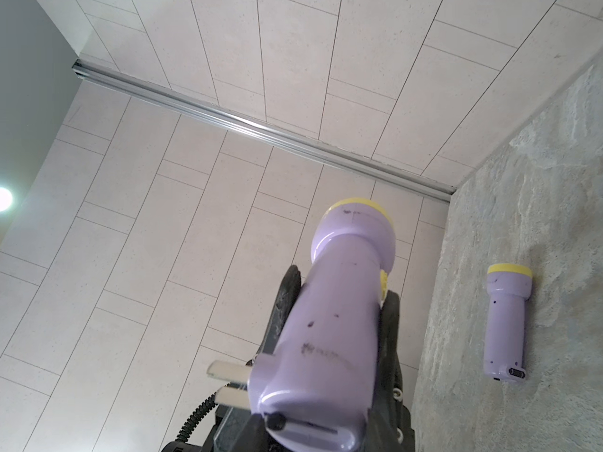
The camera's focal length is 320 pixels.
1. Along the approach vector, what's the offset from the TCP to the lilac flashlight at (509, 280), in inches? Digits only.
9.8
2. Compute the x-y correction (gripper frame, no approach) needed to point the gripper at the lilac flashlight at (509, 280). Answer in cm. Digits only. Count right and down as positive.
22.7, 11.1
